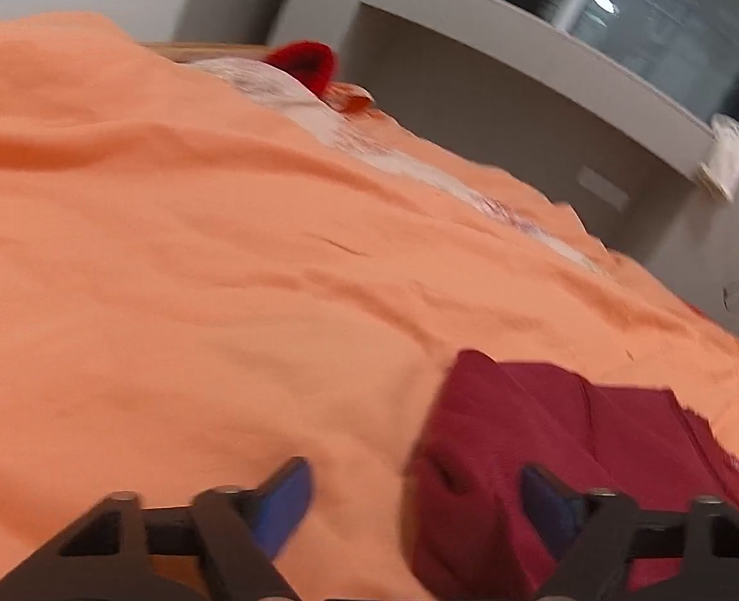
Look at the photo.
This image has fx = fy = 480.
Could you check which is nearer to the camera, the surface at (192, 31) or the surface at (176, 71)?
The surface at (176, 71).
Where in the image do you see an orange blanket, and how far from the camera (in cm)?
(122, 272), 21.2 cm
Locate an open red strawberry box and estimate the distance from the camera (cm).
Not in this picture.
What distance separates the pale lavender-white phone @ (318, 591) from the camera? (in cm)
No pale lavender-white phone in view.
